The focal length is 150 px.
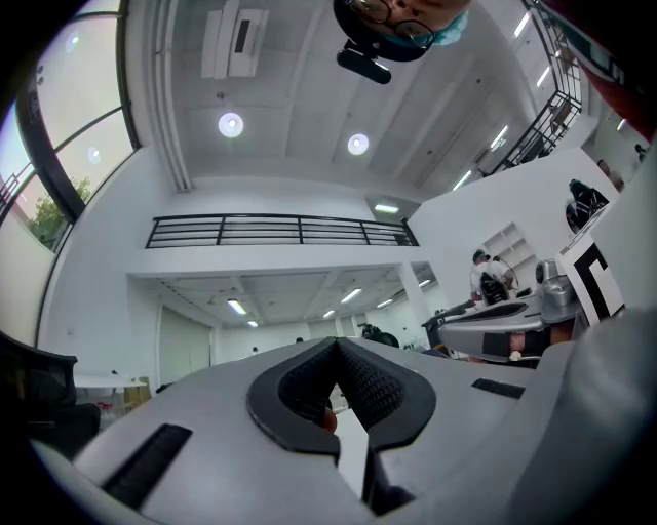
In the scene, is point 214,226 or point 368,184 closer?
point 214,226

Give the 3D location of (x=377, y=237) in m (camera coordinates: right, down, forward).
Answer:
(1.104, -0.587, 3.567)

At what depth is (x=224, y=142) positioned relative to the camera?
8.838 ft

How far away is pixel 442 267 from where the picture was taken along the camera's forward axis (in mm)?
3025

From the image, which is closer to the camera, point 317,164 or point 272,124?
point 272,124

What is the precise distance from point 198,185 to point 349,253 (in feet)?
12.452

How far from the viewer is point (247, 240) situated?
2513 millimetres

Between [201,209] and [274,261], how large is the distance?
2.079m

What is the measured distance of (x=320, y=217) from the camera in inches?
125.48

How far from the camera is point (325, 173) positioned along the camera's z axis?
12.584 ft

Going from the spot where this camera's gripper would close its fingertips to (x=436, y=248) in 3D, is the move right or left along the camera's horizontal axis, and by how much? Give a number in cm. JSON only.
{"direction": "right", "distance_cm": 243.4}

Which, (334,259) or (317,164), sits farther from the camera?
(317,164)

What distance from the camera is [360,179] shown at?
4119mm

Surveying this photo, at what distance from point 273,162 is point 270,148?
378mm

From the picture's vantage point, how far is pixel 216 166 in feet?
9.456

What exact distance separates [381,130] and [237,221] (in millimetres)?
4128

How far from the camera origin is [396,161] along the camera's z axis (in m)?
4.080

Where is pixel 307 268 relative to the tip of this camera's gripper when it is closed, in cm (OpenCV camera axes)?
(-38.2, 4.6, 233.7)

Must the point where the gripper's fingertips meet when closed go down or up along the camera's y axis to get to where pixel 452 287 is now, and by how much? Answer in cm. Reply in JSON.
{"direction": "down", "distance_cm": 49.9}

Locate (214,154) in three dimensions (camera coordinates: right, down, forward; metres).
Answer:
(-2.901, -2.685, 2.834)

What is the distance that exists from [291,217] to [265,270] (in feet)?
4.166

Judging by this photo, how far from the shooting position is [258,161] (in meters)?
3.327

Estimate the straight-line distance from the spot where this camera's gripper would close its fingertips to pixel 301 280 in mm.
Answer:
3012

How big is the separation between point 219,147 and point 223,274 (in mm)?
3244

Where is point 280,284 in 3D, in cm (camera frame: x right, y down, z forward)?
(-100.9, 45.7, 301.5)
